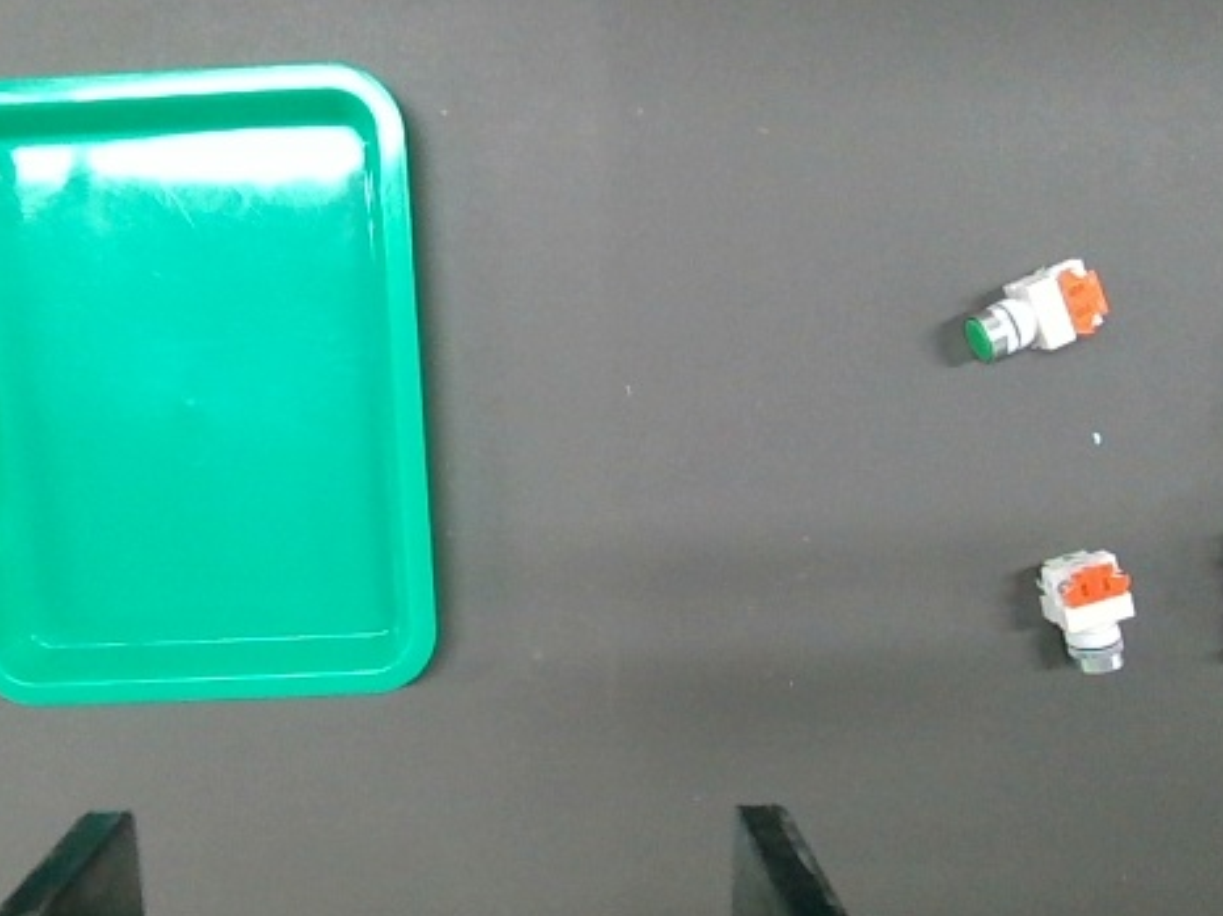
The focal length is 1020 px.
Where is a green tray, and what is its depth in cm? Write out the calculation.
Location: (161, 263)
Opposite edges: (143, 75), (181, 698)
Apparent size = sqrt((181 - 143)^2 + (698 - 75)^2) = 624 px
Actual size ≈ 33.2 cm
Distance from the camera = focal length * actual size / apparent size = 1020 * 33.2 / 624 = 54.3 cm
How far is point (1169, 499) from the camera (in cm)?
56.9
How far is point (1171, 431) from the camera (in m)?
0.562
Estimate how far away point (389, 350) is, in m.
0.531
